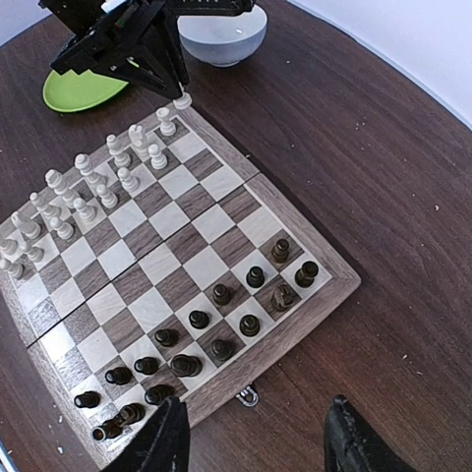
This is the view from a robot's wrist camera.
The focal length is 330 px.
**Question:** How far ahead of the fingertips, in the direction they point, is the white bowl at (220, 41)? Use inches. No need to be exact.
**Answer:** 14

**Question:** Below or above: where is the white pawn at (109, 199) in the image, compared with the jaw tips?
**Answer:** above

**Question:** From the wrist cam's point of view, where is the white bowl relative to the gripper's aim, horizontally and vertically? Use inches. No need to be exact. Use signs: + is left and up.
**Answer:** [2, 6]

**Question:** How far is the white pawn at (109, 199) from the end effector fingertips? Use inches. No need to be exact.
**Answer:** 11

